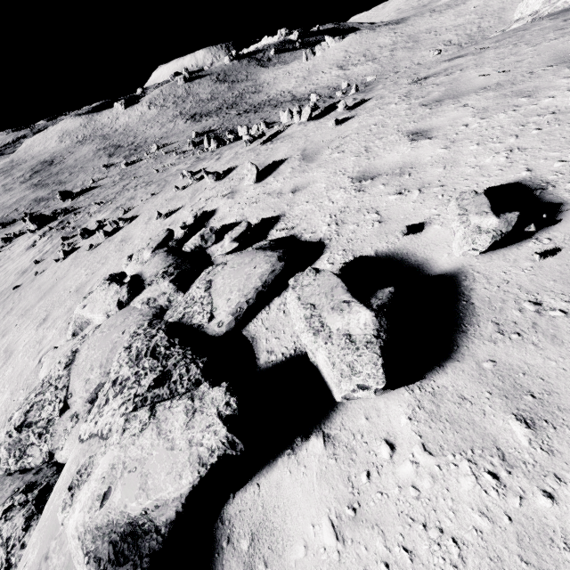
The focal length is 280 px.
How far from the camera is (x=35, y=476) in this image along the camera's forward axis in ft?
10.5

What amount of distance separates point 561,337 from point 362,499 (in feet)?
4.86

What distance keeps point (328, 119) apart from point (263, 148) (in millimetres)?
2244

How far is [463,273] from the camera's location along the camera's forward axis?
228cm

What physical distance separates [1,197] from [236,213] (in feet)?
241

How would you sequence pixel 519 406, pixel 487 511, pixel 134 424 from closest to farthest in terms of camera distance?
pixel 487 511, pixel 519 406, pixel 134 424

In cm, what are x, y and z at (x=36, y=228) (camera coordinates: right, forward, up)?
(-2098, 2411, 478)

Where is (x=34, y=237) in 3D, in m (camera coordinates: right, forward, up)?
(-18.78, 21.34, 3.57)

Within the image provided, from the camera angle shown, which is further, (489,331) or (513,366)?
(489,331)

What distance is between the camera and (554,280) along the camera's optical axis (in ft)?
6.24

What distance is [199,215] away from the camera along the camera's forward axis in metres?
7.03

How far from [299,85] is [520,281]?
7365 cm

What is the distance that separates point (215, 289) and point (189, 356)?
907 millimetres

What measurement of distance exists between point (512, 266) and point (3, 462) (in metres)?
5.97

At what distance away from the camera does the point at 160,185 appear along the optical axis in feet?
47.9

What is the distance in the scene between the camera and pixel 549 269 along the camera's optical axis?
1969mm

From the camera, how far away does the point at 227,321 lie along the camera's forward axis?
3203mm

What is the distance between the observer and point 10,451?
3600mm

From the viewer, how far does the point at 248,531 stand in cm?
183

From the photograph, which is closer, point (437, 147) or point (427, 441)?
point (427, 441)

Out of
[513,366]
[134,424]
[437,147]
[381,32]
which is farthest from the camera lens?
[381,32]

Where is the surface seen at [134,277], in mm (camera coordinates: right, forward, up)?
(-2804, 5324, 141)

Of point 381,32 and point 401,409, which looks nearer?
point 401,409
